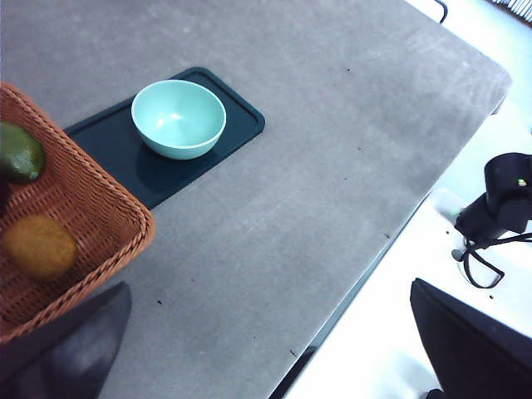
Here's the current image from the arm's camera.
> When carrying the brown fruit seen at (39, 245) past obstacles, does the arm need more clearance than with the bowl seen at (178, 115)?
No.
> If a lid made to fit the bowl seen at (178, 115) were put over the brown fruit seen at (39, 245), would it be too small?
No.
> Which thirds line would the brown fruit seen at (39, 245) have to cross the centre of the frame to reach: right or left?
Right.
